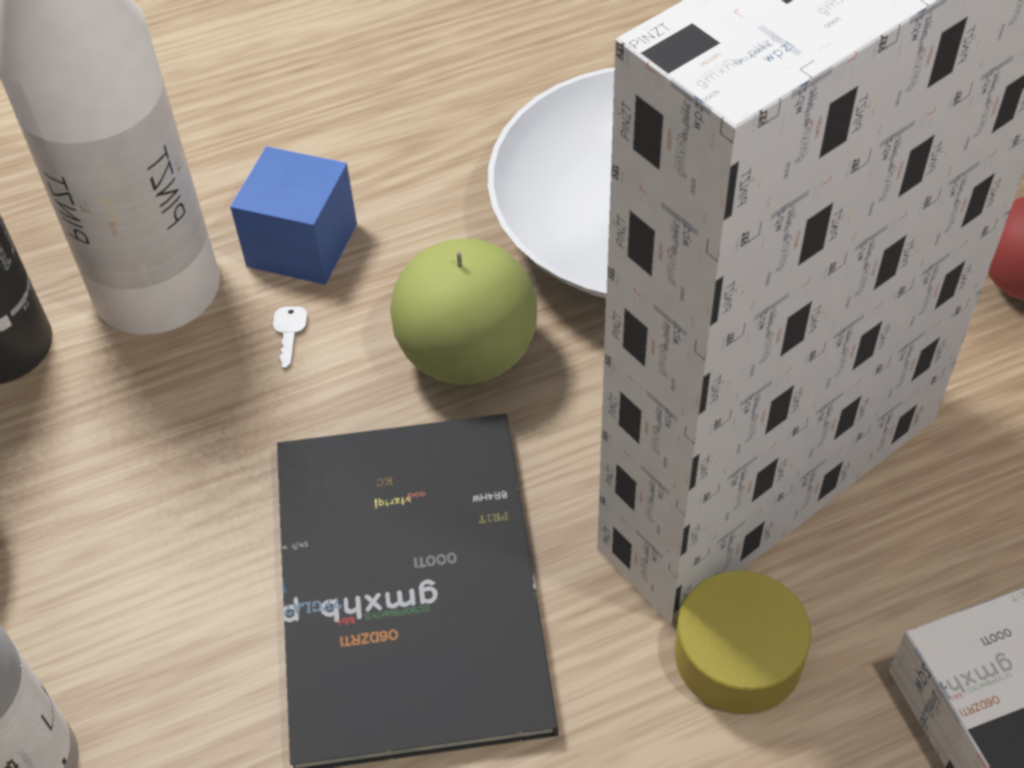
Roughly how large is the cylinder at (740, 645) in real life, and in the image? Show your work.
True size ≈ 6.7 cm
Edge pixels: (726, 711), (757, 573)
Apparent size = √((757 − 726)² + (711 − 573)²) = 141 px
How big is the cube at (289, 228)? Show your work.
True size ≈ 7.2 cm
Edge pixels: (280, 274), (306, 155)
Apparent size = √((306 − 280)² + (274 − 155)²) = 122 px
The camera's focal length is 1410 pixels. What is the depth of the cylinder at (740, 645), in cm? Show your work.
Distance from the camera = focal length × true size ÷ apparent size = 1410 × 6.7 ÷ 141 = 67.0 cm
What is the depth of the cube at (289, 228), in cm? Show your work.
Distance from the camera = focal length × true size ÷ apparent size = 1410 × 7.2 ÷ 122 = 83.2 cm
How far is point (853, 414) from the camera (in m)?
0.675
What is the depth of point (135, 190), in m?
0.735
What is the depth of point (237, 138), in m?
0.918
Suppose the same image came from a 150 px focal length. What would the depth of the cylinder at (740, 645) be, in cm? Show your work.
Distance from the camera = focal length × true size ÷ apparent size = 150 × 6.7 ÷ 141 = 7.1 cm
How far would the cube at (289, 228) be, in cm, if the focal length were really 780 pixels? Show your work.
Distance from the camera = focal length × true size ÷ apparent size = 780 × 7.2 ÷ 122 = 46.0 cm
